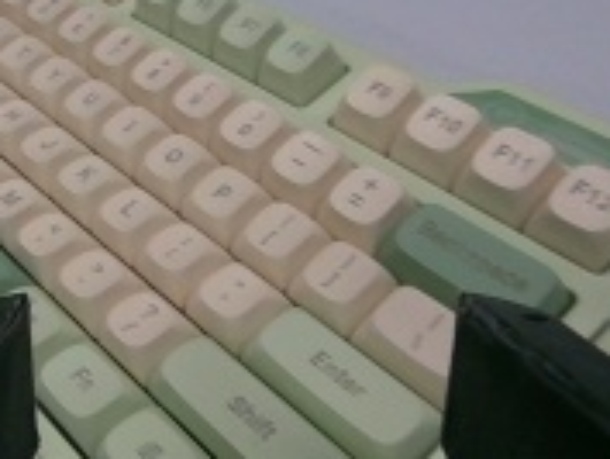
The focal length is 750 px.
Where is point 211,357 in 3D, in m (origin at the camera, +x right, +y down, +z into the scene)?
(-0.020, 0.027, 0.154)

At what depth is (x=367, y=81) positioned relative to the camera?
0.651ft

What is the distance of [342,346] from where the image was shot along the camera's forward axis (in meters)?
0.15

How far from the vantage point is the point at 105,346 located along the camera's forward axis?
0.531 feet

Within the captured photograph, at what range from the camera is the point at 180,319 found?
0.533ft

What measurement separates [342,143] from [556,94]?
87 millimetres

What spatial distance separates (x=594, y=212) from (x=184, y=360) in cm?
9.0

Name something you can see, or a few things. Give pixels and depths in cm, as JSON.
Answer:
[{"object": "keyboard", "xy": [170, 157], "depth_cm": 19.4}]

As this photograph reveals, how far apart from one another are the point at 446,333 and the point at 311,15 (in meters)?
0.17

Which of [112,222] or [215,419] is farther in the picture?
[112,222]

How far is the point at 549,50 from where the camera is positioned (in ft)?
0.87

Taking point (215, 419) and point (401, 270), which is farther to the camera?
point (401, 270)

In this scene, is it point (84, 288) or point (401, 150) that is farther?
point (401, 150)

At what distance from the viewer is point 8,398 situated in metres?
0.08

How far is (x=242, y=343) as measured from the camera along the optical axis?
0.16 metres

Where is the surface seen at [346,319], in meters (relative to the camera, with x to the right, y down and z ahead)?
(0.008, 0.019, 0.161)

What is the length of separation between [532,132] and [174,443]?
11.4 cm

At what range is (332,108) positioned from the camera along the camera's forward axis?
20.7 cm
